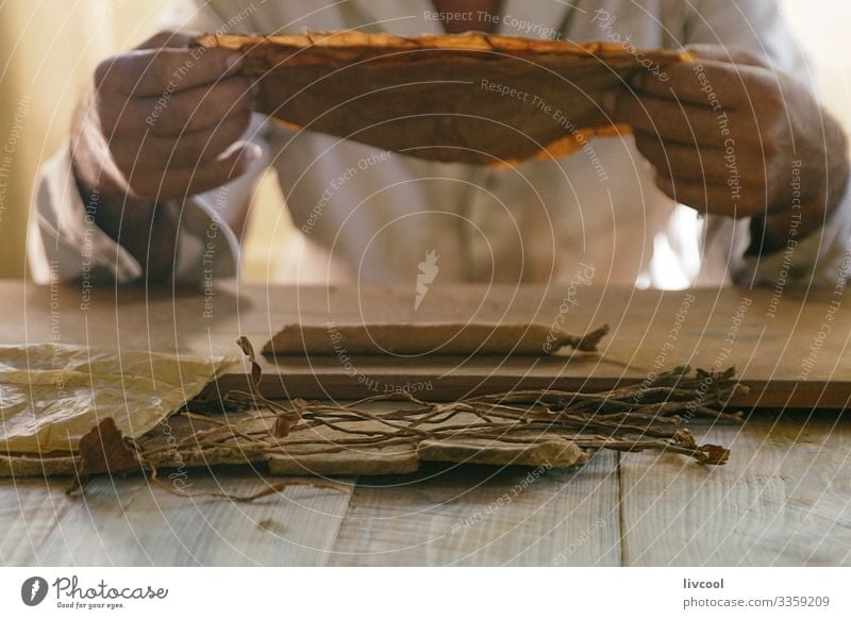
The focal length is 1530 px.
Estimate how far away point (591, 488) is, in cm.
66.0
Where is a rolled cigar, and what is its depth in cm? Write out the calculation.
Location: (429, 338)
Endpoints: (263, 348), (607, 332)
Size in the image = sqrt((607 - 263)^2 + (348 - 332)^2) = 344 px
Physical size: about 17.5 cm
Distance from the camera = focal length * physical size / size in the image = 1530 * 17.5 / 344 = 77.8 cm
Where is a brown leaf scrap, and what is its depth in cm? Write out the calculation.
Location: (106, 451)
Endpoints: (80, 444), (138, 459)
Size in the image = sqrt((138 - 80)^2 + (459 - 444)^2) = 60 px
Physical size: about 2.6 cm
Distance from the camera = focal length * physical size / size in the image = 1530 * 2.6 / 60 = 66.3 cm
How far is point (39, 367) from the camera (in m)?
0.725
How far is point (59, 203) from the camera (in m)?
1.042
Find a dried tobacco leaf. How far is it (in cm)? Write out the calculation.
Location: (440, 90)
Endpoints: (194, 44), (687, 56)
Size in the image = sqrt((687 - 194)^2 + (56 - 44)^2) = 493 px
Physical size: about 28.9 cm
Distance from the camera = focal length * physical size / size in the image = 1530 * 28.9 / 493 = 89.7 cm
